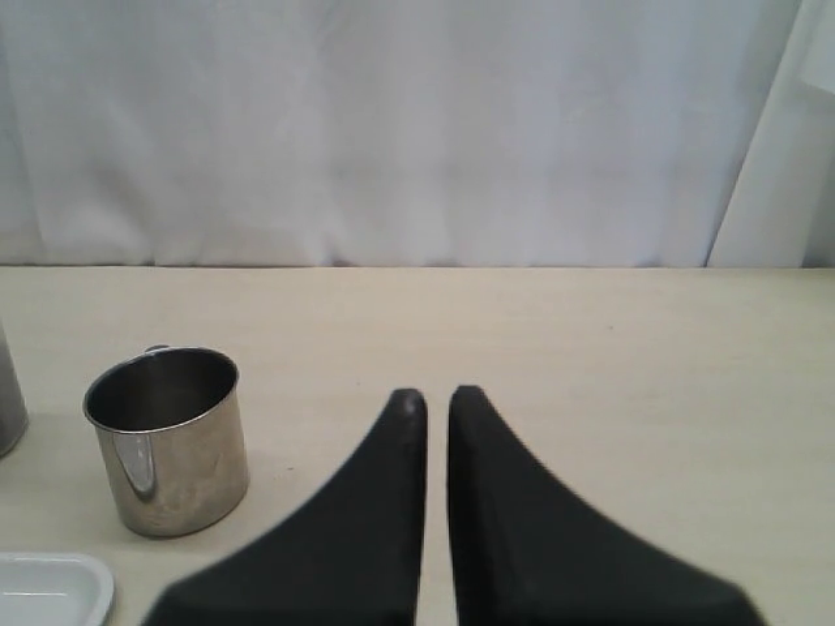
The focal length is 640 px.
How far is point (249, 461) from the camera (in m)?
0.439
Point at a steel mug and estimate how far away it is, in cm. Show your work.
Position in the image: (161, 410)
Edge pixels: (147, 350), (206, 526)
Apparent size = √((206 - 147)² + (526 - 350)²) = 186 px
True size ≈ 11.2 cm
Depth = focal length × true size / apparent size = 640 × 11.2 / 186 = 38.5 cm
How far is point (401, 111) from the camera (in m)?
0.645
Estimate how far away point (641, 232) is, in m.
0.712
